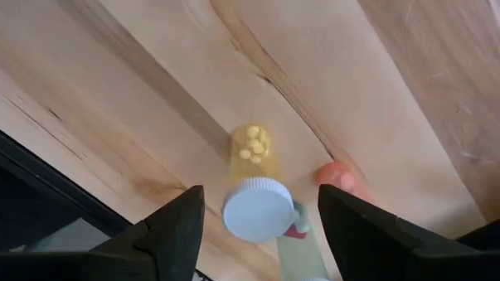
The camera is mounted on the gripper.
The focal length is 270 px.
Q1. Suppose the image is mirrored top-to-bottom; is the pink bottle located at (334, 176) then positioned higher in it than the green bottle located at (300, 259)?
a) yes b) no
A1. b

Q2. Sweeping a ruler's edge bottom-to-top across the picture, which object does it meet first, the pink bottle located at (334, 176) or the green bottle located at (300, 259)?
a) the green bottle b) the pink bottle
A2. a

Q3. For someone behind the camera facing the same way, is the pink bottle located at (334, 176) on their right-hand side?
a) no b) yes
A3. b

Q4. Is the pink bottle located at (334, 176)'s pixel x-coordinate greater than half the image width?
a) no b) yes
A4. b

